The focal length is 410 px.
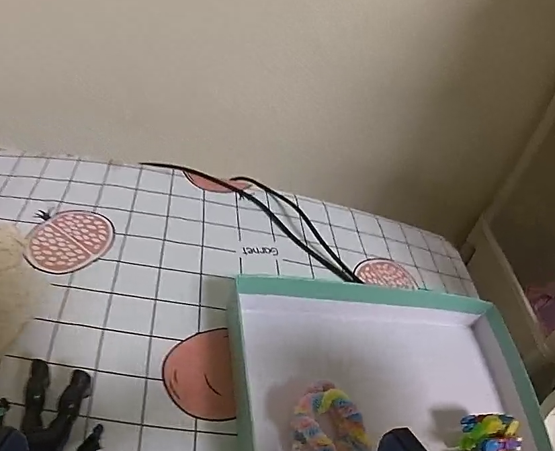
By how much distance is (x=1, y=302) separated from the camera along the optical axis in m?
0.174

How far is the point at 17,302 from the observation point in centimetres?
18.0

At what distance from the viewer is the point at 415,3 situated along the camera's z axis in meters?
0.355

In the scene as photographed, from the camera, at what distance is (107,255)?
271 millimetres

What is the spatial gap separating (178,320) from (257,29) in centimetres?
28.0

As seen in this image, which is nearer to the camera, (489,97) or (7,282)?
(7,282)

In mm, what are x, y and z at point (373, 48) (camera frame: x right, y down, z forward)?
(102, -181, 385)

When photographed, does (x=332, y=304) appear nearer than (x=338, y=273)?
Yes

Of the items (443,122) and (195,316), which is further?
(443,122)

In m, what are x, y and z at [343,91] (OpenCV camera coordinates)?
(0.072, -0.141, 0.413)

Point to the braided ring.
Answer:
[330,426]

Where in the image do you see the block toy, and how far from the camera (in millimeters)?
[488,443], 202 millimeters

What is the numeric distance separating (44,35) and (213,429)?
1.257 ft

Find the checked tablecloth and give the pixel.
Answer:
[136,268]

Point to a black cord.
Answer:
[299,240]

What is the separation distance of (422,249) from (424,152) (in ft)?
0.403

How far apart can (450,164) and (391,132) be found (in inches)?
3.59

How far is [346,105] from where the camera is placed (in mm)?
424

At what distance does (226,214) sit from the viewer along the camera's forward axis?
347 mm

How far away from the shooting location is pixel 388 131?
17.51 inches

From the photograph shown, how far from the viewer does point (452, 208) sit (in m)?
0.512
